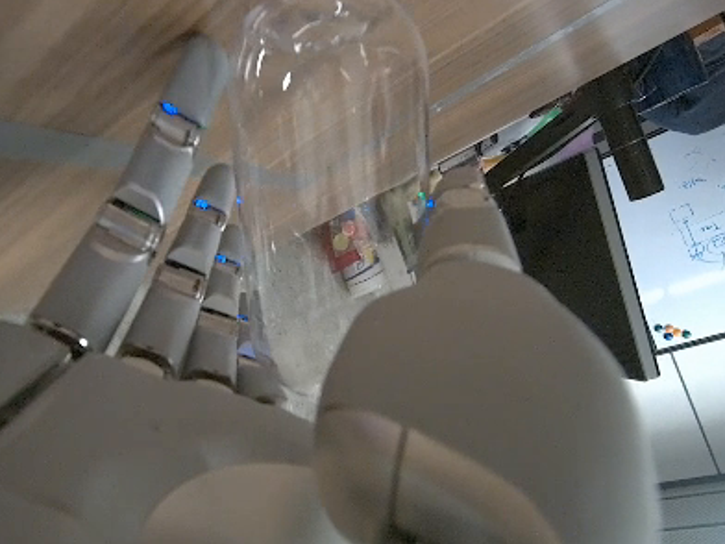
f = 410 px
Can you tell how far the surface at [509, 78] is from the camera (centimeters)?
About 34.3 centimeters.

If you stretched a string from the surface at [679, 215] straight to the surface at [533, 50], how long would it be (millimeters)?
It's about 1888 millimeters.

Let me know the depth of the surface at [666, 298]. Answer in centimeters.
About 190.2 centimeters from the camera.

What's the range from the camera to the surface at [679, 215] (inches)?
It's 72.7 inches away.

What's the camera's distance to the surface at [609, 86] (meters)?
Estimated at 0.557 meters.

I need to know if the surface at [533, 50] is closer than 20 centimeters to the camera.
no

